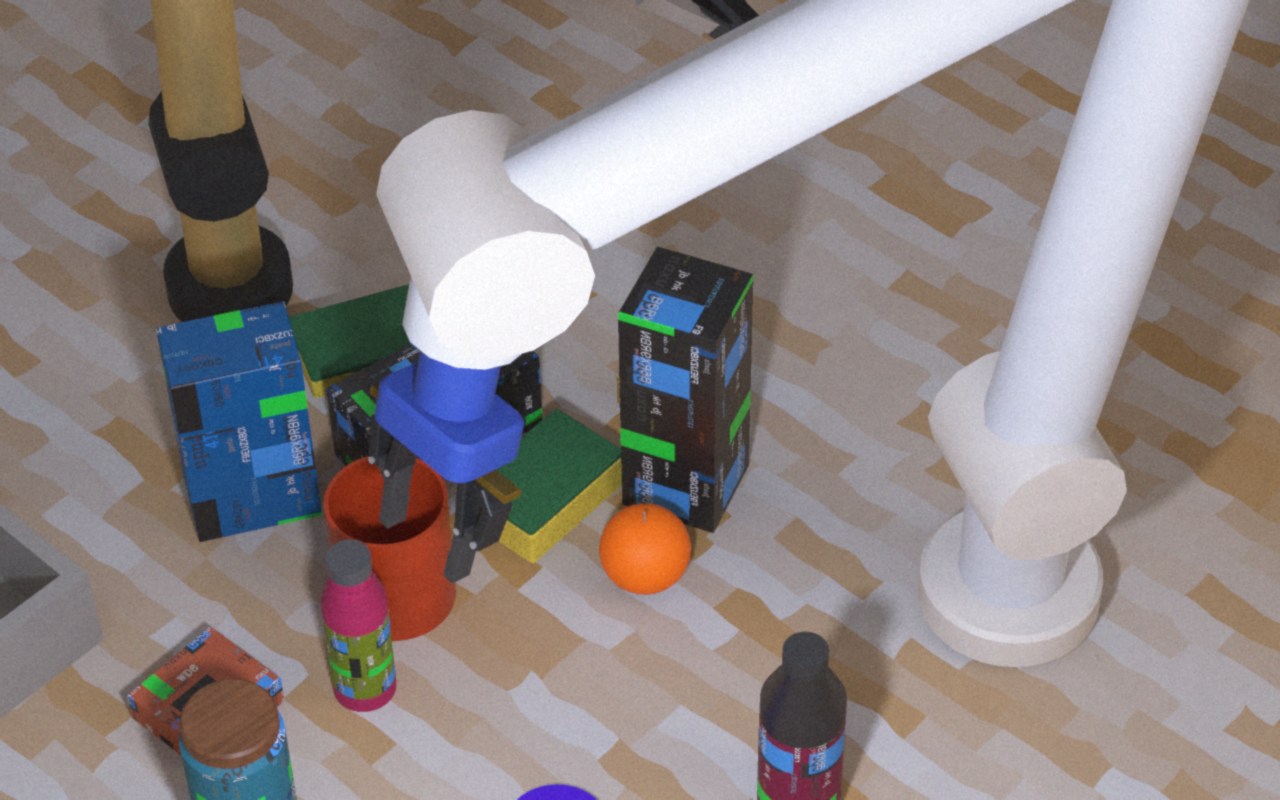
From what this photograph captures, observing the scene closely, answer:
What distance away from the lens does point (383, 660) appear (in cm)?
209.3

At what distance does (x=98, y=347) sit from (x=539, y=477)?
388mm

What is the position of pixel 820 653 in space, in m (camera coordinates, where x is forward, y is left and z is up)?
(1.943, -0.115, -0.162)

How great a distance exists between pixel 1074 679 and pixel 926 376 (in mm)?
302

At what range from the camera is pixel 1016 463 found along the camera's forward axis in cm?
200.9

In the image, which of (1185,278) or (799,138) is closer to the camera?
(799,138)

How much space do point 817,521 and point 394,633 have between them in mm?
323

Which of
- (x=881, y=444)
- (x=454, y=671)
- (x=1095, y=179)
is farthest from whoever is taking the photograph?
(x=881, y=444)

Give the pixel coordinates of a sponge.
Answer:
[557,482]

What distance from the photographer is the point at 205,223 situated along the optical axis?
2.303 metres

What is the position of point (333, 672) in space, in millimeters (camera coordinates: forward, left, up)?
(2105, 212, -189)

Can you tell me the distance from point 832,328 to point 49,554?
63.3cm

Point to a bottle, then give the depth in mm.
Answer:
(802,725), 1962 mm

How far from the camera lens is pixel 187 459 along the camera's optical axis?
215.9 centimetres

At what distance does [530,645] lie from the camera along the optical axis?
2.161m

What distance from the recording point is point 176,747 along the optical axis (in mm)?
2096

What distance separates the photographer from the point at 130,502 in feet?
7.397

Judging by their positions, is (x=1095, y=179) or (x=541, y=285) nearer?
(x=541, y=285)

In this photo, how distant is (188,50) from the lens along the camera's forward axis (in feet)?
7.138
